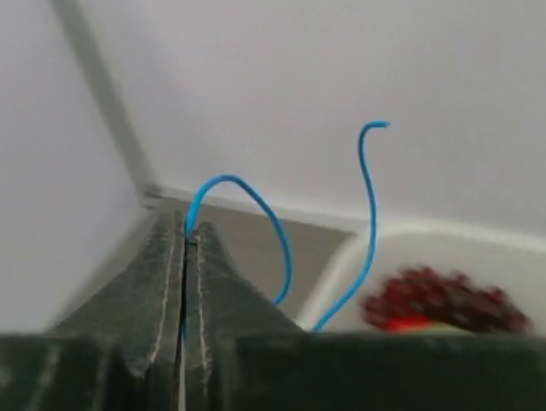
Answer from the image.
Question: quick q: pixel (112, 214) farther from cam than pixel (3, 313)? Return a boolean.
Answer: True

Question: Tell me whether pixel (2, 188) is closer to the camera than pixel (370, 64). Return a boolean.
Answer: False

Question: Please tell me the depth of pixel (432, 179) as seen from the camera. Measure in inches.
Answer: ~33.8 in.

Question: Pixel (123, 325) closer than 7 in to the lens? Return a boolean.
Answer: True

